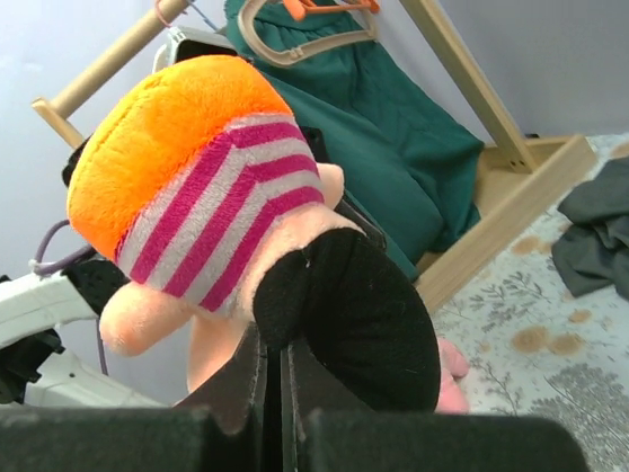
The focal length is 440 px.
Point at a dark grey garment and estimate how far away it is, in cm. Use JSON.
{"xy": [598, 254], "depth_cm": 48.9}
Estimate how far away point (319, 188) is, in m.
0.151
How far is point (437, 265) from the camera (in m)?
0.630
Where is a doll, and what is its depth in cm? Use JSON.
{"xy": [198, 188], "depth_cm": 13.0}
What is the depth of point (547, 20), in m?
0.650
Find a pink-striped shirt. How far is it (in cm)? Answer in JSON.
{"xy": [192, 242], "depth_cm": 13.2}
